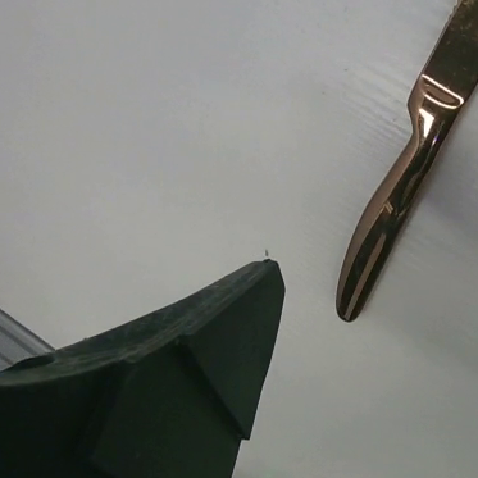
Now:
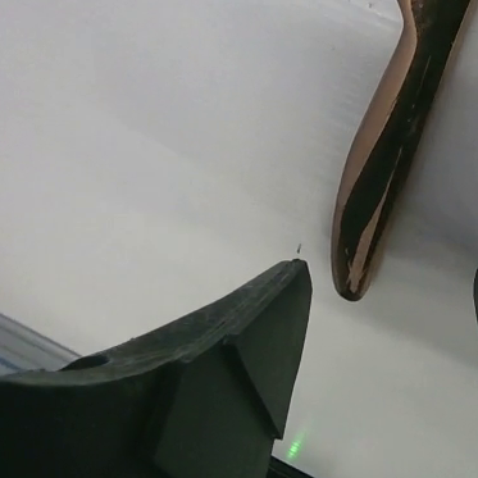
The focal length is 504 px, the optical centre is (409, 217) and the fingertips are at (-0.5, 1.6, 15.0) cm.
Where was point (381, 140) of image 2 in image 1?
[388, 200]
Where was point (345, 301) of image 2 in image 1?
[343, 322]
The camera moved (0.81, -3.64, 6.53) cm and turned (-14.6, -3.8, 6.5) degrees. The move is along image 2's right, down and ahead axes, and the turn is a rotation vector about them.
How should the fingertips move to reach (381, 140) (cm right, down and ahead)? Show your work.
Same point in image 1: (388, 200)
Lens distortion: small
With the camera's turn undone = (388, 200) rotated by (14.6, 3.8, -6.5) degrees = (412, 68)
Parallax in y = 68 - 140 = -72 px
Pixels from centre = 68 - 217 = -149 px
Depth = (focal length × move down - pixels from centre × move ahead) / parallax = (504 × (-3.64) - (-149) × 6.53) / (-72) = (-1834.56 - (-972.97)) / (-72) = -861.59 / (-72) = 12.0 cm
Right of the camera = (x - centre x) × depth / focal length = (381 - 409) × 12.0 / 504 = -0.7 cm
Down from the camera = (y - centre y) × depth / focal length = (140 - 217) × 12.0 / 504 = -1.8 cm
Offset = (right, down, depth) - fingertips = (-0.7, -1.8, 12.0) - (-0.5, 1.6, 15.0) = (-0.2, -3.4, -3.0) cm
Between the fingers? no
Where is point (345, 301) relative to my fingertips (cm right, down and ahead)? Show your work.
Same point in image 1: (343, 322)
Lens distortion: small
With the camera's turn undone = (343, 322) rotated by (14.6, 3.8, -6.5) degrees = (383, 197)
Parallax in y = 197 - 301 = -104 px
Pixels from centre = 197 - 217 = -20 px
Depth = (focal length × move down - pixels from centre × move ahead) / parallax = (504 × (-3.64) - (-20) × 6.53) / (-104) = (-1834.56 - (-130.6)) / (-104) = -1703.96 / (-104) = 16.4 cm
Right of the camera = (x - centre x) × depth / focal length = (345 - 409) × 16.4 / 504 = -2.1 cm
Down from the camera = (y - centre y) × depth / focal length = (301 - 217) × 16.4 / 504 = 2.7 cm
Offset = (right, down, depth) - fingertips = (-2.1, 2.7, 16.4) - (-0.5, 1.6, 15.0) = (-1.6, 1.1, 1.4) cm
Between the fingers? maybe
